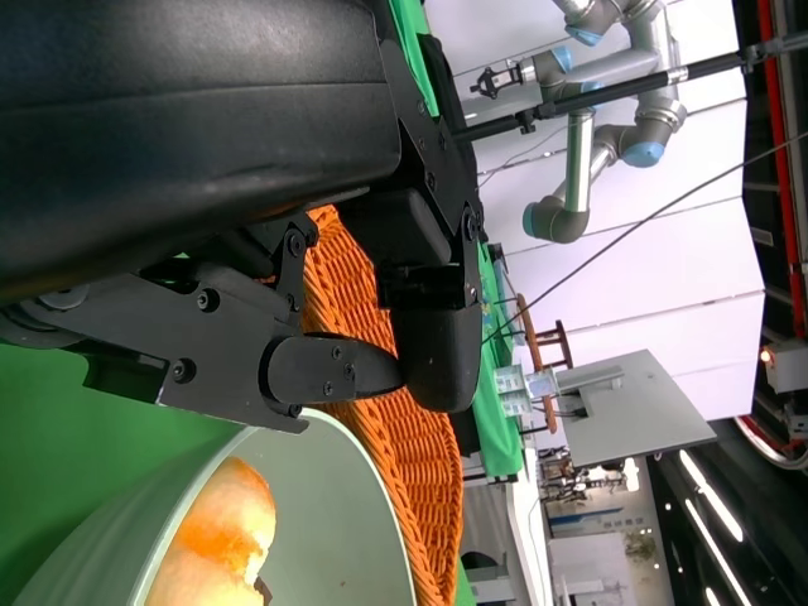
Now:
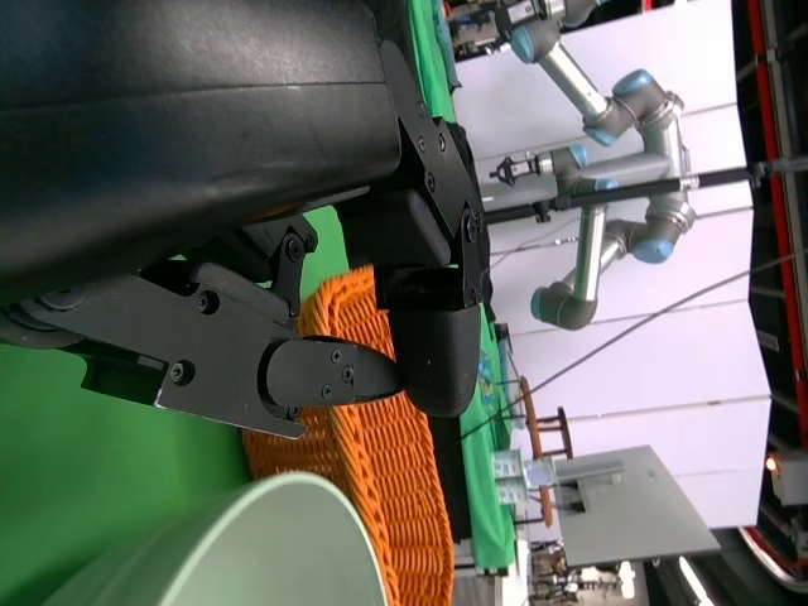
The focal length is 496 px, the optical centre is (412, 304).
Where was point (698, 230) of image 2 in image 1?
[689, 127]
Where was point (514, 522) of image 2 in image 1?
[520, 432]
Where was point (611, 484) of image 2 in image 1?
[612, 388]
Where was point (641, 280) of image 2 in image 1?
[633, 185]
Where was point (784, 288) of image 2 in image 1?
[779, 180]
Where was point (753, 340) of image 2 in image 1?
[747, 237]
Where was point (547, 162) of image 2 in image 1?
[529, 69]
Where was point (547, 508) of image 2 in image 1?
[551, 416]
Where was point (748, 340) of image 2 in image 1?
[741, 237]
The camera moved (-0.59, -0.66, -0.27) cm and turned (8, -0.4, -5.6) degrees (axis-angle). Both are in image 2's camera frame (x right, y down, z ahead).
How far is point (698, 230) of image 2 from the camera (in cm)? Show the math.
In image 1: (689, 127)
Lens distortion: small
With the camera's turn undone = (689, 127) rotated by (-8, 0.4, 5.6) degrees = (696, 228)
Shift in x = 696 − 698 = -2 px, too small to triangulate
Estimated depth ≈ 184.0 cm
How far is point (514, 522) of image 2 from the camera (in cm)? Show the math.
In image 1: (520, 432)
Lens distortion: small
With the camera's turn undone = (520, 432) rotated by (-8, 0.4, 5.6) degrees = (512, 520)
Shift in x = 512 − 514 = -2 px, too small to triangulate
Estimated depth ≈ 109.7 cm
